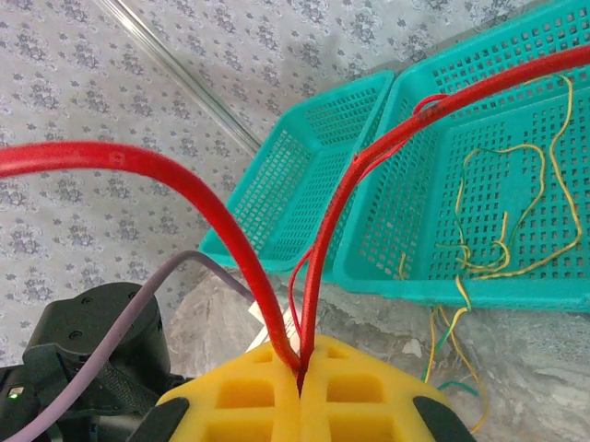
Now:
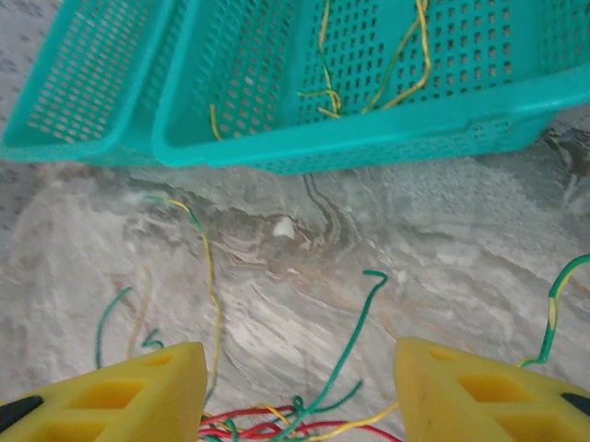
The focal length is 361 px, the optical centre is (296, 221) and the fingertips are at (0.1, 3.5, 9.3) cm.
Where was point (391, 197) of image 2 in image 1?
[508, 338]
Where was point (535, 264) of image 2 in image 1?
out of view
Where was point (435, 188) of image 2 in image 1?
[548, 337]
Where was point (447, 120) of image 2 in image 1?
[570, 294]
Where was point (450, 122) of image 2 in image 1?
[572, 296]
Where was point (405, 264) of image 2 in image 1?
[521, 397]
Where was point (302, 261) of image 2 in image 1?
[428, 378]
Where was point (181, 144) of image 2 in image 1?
[356, 276]
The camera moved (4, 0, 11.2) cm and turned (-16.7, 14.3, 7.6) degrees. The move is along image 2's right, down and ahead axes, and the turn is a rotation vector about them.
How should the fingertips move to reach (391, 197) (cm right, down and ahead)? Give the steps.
Same point in image 1: (508, 338)
Lens distortion: small
Corrected for the turn = (508, 338) rotated by (16.7, -14.3, -7.6) degrees = (400, 203)
Shift in x = 400 − 391 = 9 px, too small to triangulate
Estimated depth ≈ 25.7 cm
Right of the camera = (x − centre x) × depth ÷ focal length = (391 − 296) × 25.7 ÷ 361 = 6.8 cm
Down from the camera = (y − centre y) × depth ÷ focal length = (197 − 221) × 25.7 ÷ 361 = -1.7 cm
From the fingertips = (right, down, depth) − fingertips = (6.8, -1.7, 25.7) − (0.1, 3.5, 9.3) = (6.7, -5.2, 16.4) cm
Between the fingers? no
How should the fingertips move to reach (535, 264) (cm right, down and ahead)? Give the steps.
Same point in image 1: out of view, so can't triangulate
Estimated depth ≈ 19.9 cm
Right of the camera = (x − centre x) × depth ÷ focal length = (535 − 296) × 19.9 ÷ 361 = 13.2 cm
Down from the camera = (y − centre y) × depth ÷ focal length = (264 − 221) × 19.9 ÷ 361 = 2.4 cm
From the fingertips = (right, down, depth) − fingertips = (13.2, 2.4, 19.9) − (0.1, 3.5, 9.3) = (13.1, -1.1, 10.6) cm
Between the fingers? no
